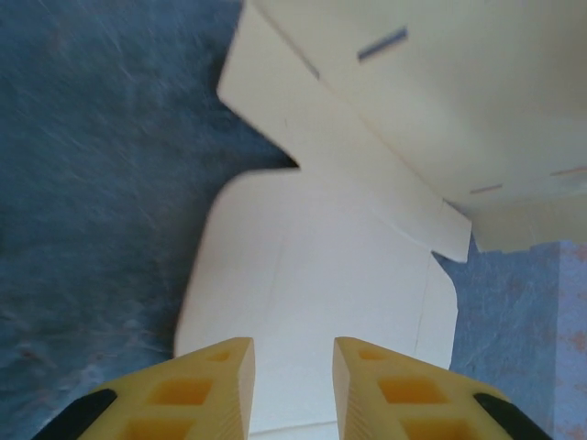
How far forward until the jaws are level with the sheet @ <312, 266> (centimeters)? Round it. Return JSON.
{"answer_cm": 7}
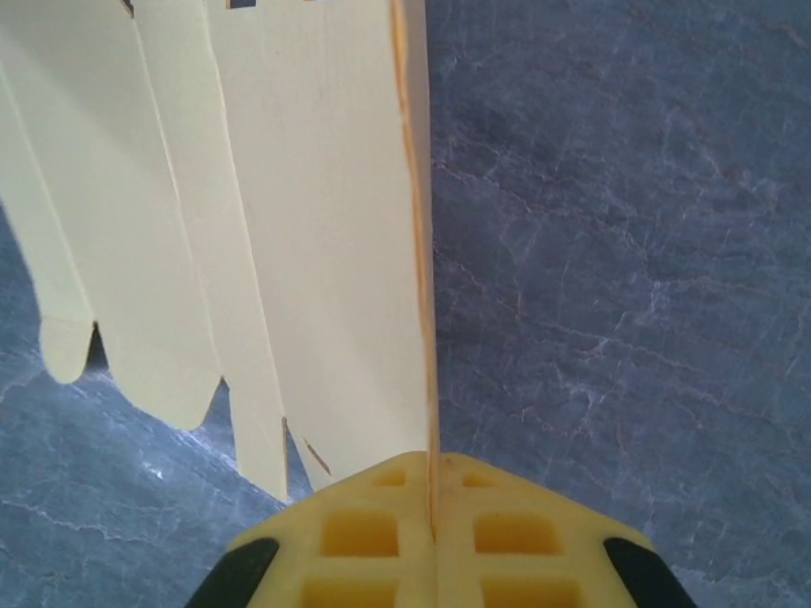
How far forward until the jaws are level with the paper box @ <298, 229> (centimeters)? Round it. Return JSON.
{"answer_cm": 8}
